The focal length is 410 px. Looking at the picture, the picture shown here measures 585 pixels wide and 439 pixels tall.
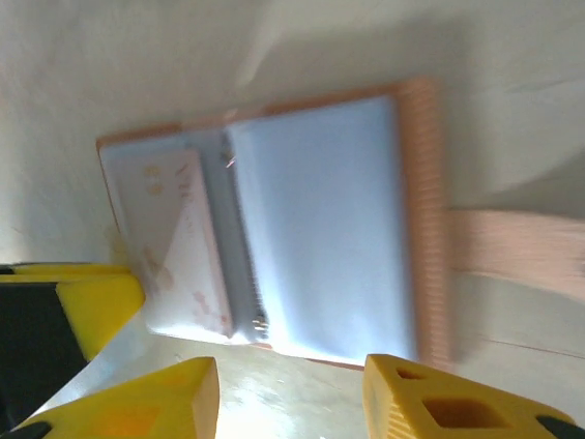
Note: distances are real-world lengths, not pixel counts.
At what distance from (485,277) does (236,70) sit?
11.3 centimetres

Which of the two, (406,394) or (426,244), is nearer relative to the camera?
(406,394)

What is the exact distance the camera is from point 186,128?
0.564ft

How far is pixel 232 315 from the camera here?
17.6cm

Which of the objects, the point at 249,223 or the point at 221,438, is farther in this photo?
the point at 221,438

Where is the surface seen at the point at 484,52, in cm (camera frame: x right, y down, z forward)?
(5.3, -4.6, 11.3)

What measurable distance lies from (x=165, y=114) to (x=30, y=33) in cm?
9.6

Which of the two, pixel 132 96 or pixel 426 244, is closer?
pixel 426 244

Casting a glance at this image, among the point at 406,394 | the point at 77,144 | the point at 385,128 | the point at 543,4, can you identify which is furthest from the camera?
the point at 77,144

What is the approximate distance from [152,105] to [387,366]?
0.148 m

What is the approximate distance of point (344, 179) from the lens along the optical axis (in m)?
0.135

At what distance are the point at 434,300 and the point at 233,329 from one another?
0.086 meters

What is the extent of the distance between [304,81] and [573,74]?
77 millimetres

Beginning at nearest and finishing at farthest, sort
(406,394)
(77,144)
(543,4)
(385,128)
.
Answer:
(406,394) < (543,4) < (385,128) < (77,144)

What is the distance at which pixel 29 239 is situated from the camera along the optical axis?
264 mm

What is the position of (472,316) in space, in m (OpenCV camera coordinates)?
(0.060, 0.032, 0.136)

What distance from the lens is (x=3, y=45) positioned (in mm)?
217

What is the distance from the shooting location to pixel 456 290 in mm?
136

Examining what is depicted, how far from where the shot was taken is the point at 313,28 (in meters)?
0.134

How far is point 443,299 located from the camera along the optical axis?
0.453 ft

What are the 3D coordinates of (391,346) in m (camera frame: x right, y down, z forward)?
(0.035, 0.045, 0.144)

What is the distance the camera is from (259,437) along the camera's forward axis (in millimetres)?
208

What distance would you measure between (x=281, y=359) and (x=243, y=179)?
0.086 metres
